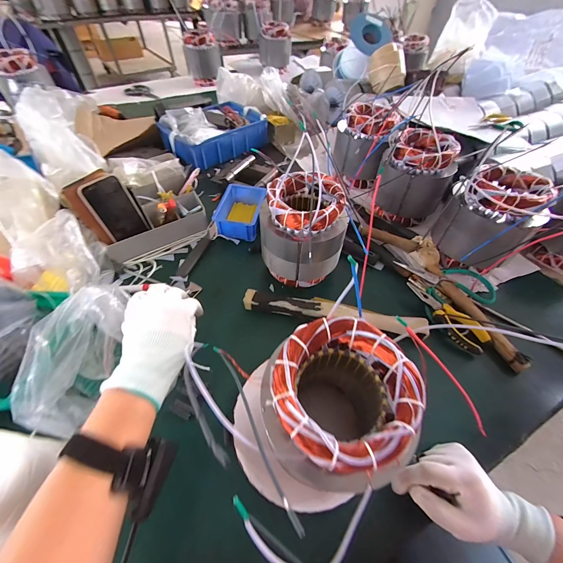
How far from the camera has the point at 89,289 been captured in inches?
14.77

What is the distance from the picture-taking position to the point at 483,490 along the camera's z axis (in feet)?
0.940

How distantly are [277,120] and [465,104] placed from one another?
0.607 metres

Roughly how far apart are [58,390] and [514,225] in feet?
2.435

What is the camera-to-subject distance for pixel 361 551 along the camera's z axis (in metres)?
0.500

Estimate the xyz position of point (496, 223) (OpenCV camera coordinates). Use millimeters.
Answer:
(383, -103, 481)

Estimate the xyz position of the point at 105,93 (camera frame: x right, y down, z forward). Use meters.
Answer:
(-0.794, -0.847, 1.217)

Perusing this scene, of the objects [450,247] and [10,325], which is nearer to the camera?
[10,325]

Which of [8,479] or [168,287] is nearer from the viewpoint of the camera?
[8,479]

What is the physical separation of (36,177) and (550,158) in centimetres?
109.1

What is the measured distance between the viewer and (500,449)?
38.1 centimetres

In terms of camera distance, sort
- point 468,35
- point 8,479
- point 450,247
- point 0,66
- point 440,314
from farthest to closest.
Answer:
1. point 468,35
2. point 0,66
3. point 450,247
4. point 440,314
5. point 8,479

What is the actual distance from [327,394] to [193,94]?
140.0cm

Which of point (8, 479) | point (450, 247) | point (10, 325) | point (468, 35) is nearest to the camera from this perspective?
point (8, 479)

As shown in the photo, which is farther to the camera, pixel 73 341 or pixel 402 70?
pixel 402 70

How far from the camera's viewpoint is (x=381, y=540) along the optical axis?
1.597 ft

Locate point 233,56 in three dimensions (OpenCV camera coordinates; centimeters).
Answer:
(-26.9, -126.9, 151.9)

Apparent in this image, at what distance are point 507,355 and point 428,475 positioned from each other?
0.873 ft

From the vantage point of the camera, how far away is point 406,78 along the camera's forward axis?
0.979 meters

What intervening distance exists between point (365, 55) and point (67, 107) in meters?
0.974

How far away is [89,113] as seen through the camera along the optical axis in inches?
37.35

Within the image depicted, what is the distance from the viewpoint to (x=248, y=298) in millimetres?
502

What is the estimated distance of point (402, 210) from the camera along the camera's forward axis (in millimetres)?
673
